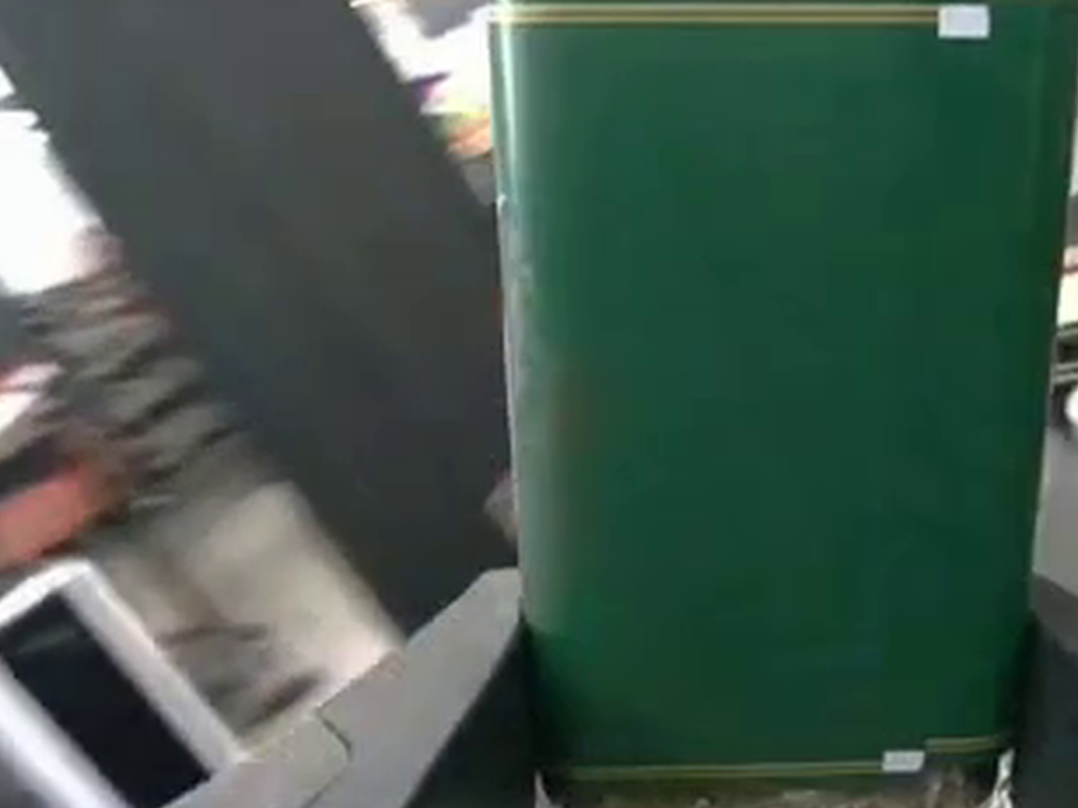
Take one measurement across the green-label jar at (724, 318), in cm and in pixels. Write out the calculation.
Actual span ≈ 4.2 cm
Opposite edges: (504, 321), (1054, 314)
Apparent span = √((1054 - 504)² + (321 - 314)²) = 550 px
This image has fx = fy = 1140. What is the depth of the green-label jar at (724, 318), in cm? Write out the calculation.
Depth = focal length · actual span / apparent span = 1140 · 4.2 / 550 = 8.7 cm
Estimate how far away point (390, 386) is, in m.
1.736
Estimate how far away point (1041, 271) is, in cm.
8.6
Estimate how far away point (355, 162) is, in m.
1.698
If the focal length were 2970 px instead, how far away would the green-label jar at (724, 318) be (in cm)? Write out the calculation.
Depth = focal length · actual span / apparent span = 2970 · 4.2 / 550 = 22.7 cm
